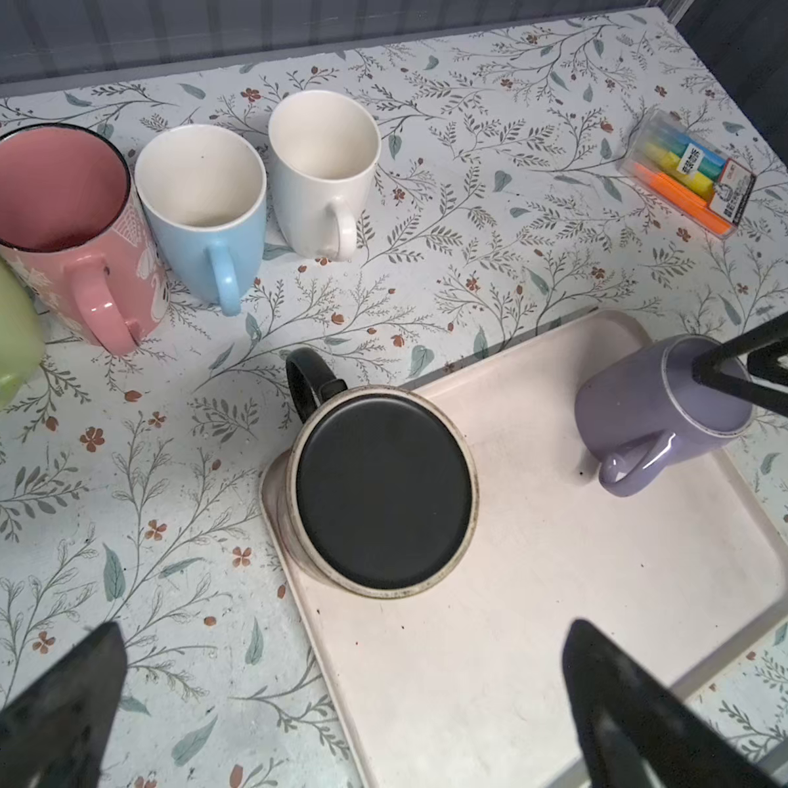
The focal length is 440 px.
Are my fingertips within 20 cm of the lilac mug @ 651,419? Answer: nope
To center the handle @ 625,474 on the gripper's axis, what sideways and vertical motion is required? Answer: right 21.9 cm and down 11.5 cm
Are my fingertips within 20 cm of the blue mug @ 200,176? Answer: nope
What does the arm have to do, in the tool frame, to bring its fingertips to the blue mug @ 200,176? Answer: left 10.2 cm, up 7.6 cm and forward 30.2 cm
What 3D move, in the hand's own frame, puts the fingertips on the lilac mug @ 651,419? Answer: right 22.7 cm, down 7.2 cm and forward 21.5 cm
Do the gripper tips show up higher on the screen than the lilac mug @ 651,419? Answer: nope
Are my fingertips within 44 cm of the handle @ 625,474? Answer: yep
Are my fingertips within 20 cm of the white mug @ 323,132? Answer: nope
